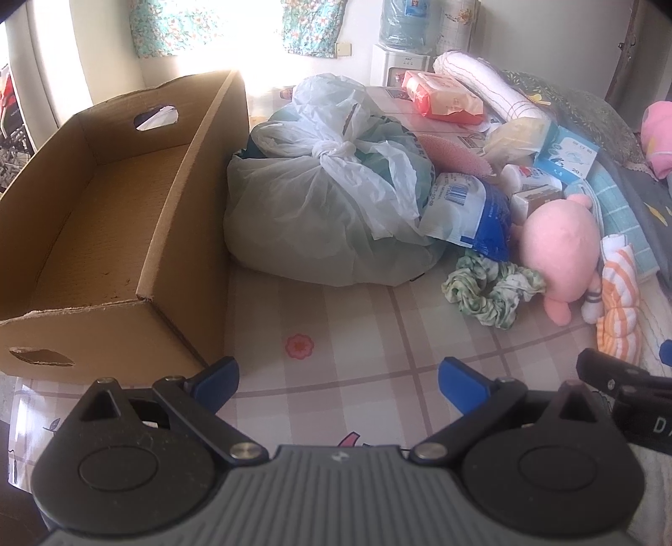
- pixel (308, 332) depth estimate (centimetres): 28.8
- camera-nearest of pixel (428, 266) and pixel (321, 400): pixel (321, 400)
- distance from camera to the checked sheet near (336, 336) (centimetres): 28.6
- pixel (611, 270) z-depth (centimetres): 22.2
